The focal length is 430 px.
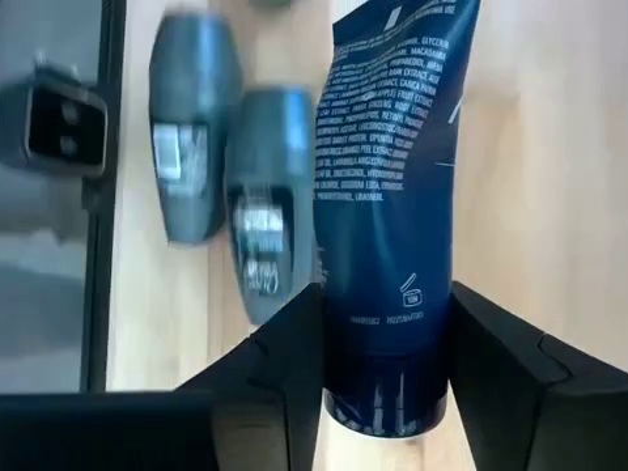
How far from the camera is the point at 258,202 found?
0.183 m

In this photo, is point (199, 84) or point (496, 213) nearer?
point (496, 213)

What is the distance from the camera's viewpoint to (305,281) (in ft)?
0.622

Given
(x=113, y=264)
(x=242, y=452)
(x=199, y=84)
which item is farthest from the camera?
(x=113, y=264)

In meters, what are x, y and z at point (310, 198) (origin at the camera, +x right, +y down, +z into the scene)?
(-0.001, -0.016, 0.185)

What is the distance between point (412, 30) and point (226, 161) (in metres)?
0.124

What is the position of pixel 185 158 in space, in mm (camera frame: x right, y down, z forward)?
(-61, -37, 210)

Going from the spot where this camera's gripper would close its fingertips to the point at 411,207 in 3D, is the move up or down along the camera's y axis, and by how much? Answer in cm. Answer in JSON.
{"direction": "up", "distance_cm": 2.4}

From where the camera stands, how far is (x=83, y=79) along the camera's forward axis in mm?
288

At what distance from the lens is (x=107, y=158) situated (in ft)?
0.866

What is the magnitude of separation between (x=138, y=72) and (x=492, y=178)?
0.222 m

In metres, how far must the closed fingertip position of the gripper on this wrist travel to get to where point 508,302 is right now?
0.091

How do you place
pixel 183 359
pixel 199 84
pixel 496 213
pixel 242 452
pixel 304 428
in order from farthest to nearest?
1. pixel 183 359
2. pixel 199 84
3. pixel 496 213
4. pixel 304 428
5. pixel 242 452

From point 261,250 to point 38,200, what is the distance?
175 mm

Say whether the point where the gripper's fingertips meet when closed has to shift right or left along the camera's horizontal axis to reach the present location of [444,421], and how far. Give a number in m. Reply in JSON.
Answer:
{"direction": "right", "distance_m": 0.037}

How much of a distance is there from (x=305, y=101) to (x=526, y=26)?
104 mm

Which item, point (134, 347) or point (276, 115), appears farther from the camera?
point (134, 347)

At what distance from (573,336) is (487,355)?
0.118 meters

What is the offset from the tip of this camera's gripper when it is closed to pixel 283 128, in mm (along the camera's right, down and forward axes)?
(-33, -64, 75)

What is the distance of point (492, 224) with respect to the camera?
179mm

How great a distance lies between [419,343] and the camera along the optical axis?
0.086 meters

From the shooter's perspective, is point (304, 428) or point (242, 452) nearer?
point (242, 452)

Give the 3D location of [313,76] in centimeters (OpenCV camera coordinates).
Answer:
(0.0, -8.3, 22.2)

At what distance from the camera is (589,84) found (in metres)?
0.168

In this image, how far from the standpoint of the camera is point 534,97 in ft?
0.579

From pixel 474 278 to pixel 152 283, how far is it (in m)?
0.179

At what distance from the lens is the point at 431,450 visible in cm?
18.2
